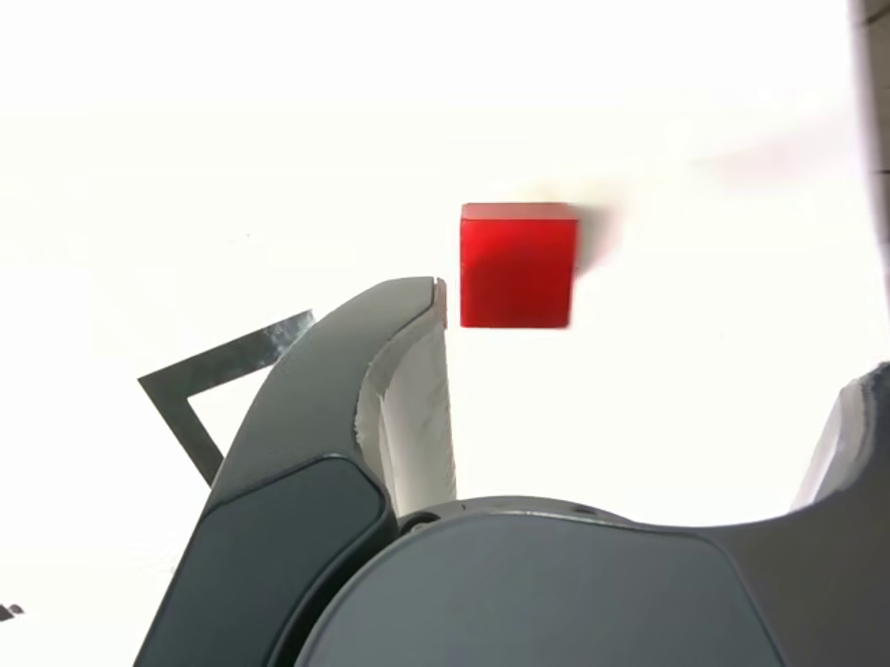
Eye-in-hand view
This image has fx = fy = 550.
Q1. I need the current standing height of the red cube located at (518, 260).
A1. 4.1cm

